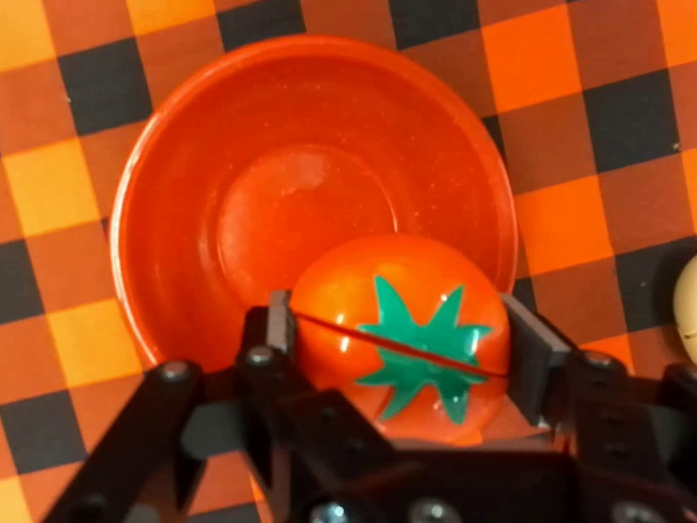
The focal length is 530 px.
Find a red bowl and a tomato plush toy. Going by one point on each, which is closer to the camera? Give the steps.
Red bowl: pixel (311, 149), depth ≈ 26.0 cm
Tomato plush toy: pixel (395, 303), depth ≈ 13.2 cm
Depths: 13.2 < 26.0
Closer to the camera: tomato plush toy
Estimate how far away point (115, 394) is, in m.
0.29
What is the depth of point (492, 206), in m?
0.21
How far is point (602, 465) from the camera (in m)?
0.08
